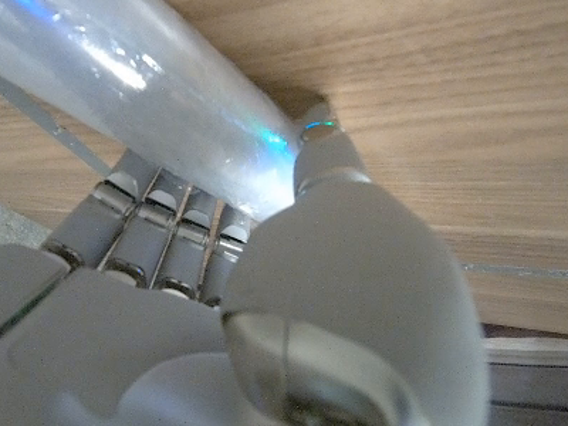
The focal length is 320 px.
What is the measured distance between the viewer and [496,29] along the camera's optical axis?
0.307ft

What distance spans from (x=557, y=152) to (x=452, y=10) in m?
0.07

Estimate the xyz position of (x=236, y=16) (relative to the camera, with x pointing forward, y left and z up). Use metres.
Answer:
(0.091, 0.014, 0.053)

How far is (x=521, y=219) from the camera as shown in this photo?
0.17 meters

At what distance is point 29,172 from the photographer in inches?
7.13

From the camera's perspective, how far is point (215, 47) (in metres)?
0.09

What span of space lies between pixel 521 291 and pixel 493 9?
224mm

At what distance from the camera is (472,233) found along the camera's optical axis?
0.19 metres

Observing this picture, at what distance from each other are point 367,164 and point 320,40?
0.06 m

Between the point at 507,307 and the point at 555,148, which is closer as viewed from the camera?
the point at 555,148

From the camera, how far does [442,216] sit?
177 mm

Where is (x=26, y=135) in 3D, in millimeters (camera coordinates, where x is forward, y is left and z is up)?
(148, 139, 39)

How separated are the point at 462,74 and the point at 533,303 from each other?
0.23 m

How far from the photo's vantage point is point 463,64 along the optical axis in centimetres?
10.2

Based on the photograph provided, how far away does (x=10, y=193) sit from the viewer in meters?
0.21

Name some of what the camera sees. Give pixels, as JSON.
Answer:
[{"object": "plastic wrap", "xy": [95, 50]}]

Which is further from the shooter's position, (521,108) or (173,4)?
(521,108)

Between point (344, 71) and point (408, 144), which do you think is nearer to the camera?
point (344, 71)
